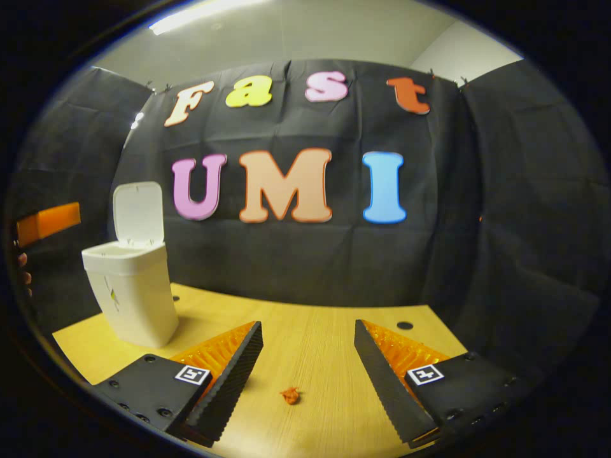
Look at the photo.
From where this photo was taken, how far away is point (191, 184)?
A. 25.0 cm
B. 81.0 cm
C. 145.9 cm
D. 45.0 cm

B. 81.0 cm

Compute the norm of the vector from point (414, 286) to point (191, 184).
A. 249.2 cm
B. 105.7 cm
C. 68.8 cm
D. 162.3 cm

B. 105.7 cm

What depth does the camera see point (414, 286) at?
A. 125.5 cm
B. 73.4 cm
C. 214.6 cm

B. 73.4 cm

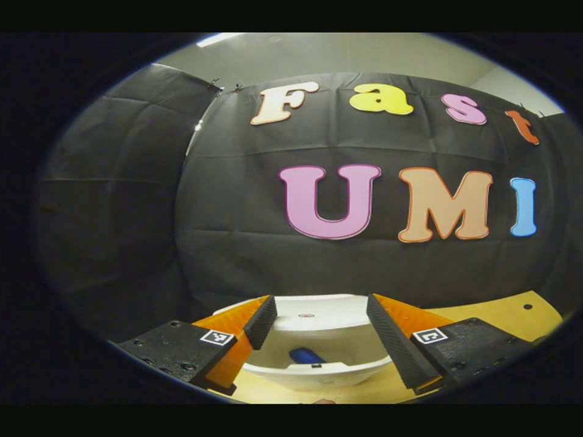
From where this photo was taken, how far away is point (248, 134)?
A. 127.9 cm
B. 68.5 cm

B. 68.5 cm

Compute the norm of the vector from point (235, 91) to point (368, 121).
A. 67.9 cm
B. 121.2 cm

A. 67.9 cm

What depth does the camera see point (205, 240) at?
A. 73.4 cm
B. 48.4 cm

A. 73.4 cm

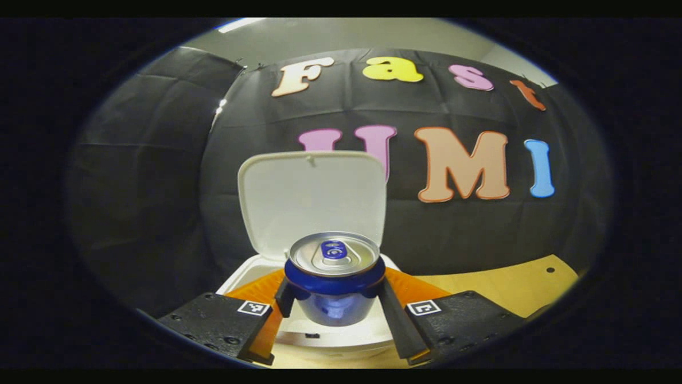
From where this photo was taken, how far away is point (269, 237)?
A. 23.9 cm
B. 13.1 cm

A. 23.9 cm

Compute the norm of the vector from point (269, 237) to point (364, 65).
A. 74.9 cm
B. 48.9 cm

A. 74.9 cm

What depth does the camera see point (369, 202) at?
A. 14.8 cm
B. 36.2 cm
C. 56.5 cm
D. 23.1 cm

D. 23.1 cm

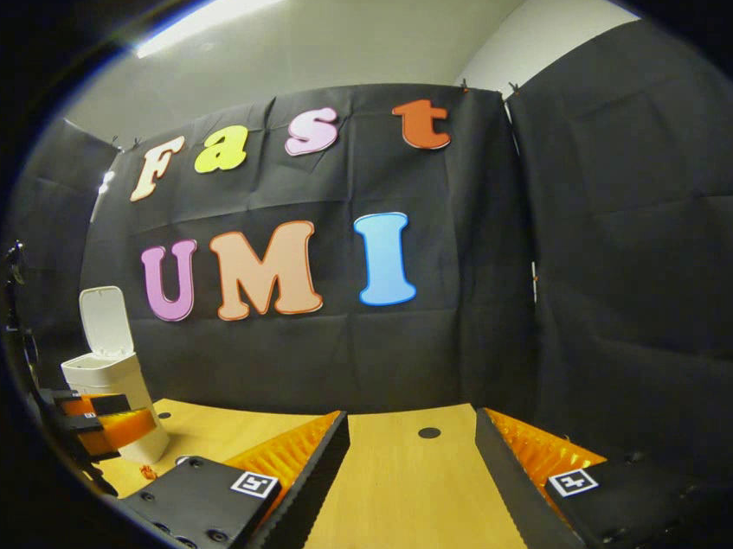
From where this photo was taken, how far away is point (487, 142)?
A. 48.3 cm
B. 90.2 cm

B. 90.2 cm

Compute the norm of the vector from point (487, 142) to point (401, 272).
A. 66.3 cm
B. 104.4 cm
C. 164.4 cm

A. 66.3 cm

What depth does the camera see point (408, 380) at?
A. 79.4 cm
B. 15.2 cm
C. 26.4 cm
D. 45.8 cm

A. 79.4 cm

